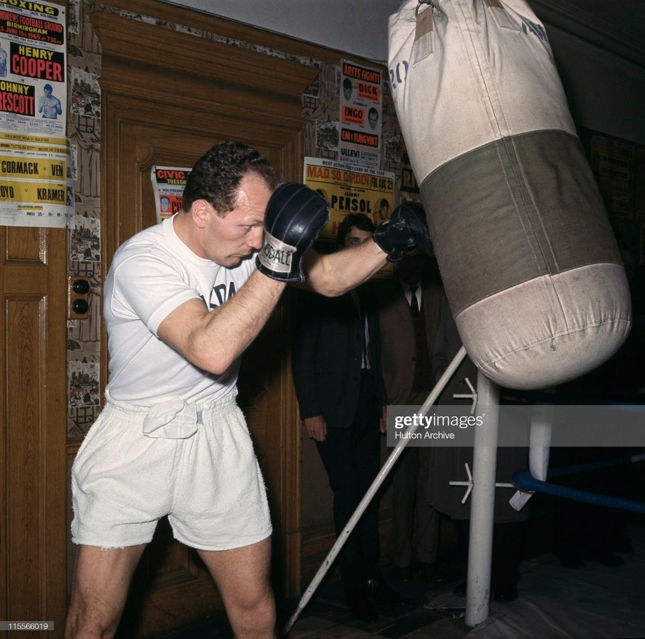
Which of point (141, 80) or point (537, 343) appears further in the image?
point (141, 80)

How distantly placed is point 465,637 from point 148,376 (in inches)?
60.8

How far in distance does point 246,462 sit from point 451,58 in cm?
124

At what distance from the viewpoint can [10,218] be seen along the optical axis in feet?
8.50

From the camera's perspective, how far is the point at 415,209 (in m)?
2.16

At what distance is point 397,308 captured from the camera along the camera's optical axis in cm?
365

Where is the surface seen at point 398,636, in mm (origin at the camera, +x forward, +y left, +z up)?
(3043, -320, -1346)

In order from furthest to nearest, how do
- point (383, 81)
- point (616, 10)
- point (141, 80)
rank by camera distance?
point (616, 10) → point (383, 81) → point (141, 80)

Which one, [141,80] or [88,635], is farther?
[141,80]

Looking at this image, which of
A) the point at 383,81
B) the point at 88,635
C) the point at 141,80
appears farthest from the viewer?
the point at 383,81

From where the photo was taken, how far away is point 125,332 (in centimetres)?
203

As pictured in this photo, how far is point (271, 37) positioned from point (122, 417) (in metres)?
2.07

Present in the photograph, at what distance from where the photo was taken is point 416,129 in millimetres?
1790

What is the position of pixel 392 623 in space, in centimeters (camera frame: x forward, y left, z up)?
(317, -31, -135)

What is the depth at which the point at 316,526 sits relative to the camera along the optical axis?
367 centimetres

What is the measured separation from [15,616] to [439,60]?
2408mm

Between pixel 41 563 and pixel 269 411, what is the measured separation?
1234mm

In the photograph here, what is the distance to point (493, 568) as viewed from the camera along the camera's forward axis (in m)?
3.40

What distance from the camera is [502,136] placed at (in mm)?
1658

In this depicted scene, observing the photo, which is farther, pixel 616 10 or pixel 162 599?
pixel 616 10

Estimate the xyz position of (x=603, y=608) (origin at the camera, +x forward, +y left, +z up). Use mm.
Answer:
(2920, -1144, -1176)

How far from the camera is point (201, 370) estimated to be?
2061 millimetres

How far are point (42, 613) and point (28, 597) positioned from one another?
9 cm
